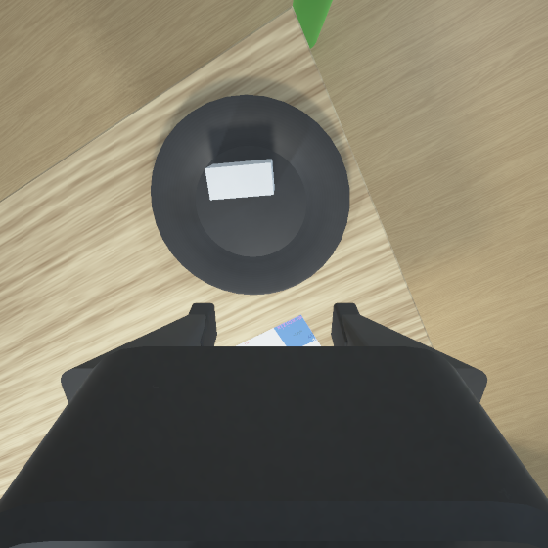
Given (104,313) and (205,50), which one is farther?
(205,50)

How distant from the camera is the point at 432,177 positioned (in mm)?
1244

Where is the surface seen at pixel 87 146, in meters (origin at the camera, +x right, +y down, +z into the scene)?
(-0.221, -0.151, 0.388)

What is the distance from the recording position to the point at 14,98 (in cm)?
117.1

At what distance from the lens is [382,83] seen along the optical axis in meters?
1.121

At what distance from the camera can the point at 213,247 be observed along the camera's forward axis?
430 mm

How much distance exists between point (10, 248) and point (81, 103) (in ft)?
3.224

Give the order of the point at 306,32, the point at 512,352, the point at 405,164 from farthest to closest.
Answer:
the point at 512,352 > the point at 405,164 > the point at 306,32

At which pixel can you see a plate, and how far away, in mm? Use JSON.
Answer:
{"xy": [257, 226], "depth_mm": 419}

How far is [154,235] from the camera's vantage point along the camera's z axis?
0.432 metres

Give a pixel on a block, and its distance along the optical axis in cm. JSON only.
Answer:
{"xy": [240, 179], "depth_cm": 35.3}

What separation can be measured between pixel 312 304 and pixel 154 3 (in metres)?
1.161

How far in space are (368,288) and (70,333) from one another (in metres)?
0.449

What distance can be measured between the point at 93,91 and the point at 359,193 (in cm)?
118.8

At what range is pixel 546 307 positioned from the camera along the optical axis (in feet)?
4.789

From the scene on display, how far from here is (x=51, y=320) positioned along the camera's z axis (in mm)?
492

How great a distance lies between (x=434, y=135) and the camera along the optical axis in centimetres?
118.4

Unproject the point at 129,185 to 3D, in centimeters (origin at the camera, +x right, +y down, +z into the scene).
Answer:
(-17.9, -11.0, 40.6)

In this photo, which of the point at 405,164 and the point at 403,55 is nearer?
the point at 403,55
